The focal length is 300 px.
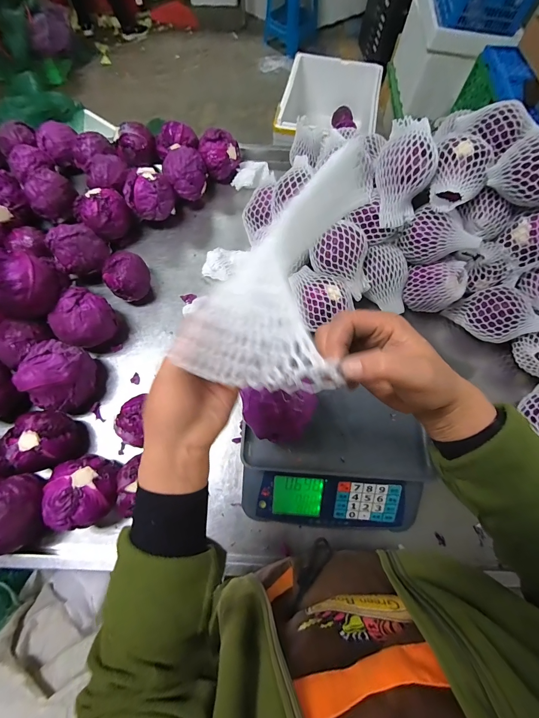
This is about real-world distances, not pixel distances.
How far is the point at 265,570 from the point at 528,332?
0.700 metres

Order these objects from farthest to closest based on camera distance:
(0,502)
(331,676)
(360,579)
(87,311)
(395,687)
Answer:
(87,311) → (0,502) → (360,579) → (331,676) → (395,687)

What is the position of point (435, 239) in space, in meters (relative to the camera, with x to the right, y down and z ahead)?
(0.347, -0.249, 0.638)

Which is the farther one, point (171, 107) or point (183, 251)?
point (171, 107)

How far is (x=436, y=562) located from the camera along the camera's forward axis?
34.6 cm

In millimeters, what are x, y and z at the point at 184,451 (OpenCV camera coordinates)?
(-72, 78, 258)

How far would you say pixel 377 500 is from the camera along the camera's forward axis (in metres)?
0.542

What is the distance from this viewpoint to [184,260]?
0.803 m

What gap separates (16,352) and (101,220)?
0.354 metres

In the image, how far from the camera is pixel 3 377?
597 millimetres

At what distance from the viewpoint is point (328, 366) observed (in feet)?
0.741

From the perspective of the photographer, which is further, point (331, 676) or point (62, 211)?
point (62, 211)

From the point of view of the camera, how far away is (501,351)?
0.727m

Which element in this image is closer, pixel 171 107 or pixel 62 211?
pixel 62 211

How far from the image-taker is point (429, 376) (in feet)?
0.687

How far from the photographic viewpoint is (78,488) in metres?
0.500

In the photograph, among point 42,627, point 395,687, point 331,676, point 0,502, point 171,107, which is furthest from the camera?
point 171,107

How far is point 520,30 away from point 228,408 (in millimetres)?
2219

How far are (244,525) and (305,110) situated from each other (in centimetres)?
189.8

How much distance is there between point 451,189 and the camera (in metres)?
0.589

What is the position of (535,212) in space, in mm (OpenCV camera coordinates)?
(538, -295, 615)

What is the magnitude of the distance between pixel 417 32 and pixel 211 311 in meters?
2.275

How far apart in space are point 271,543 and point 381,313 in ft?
1.695
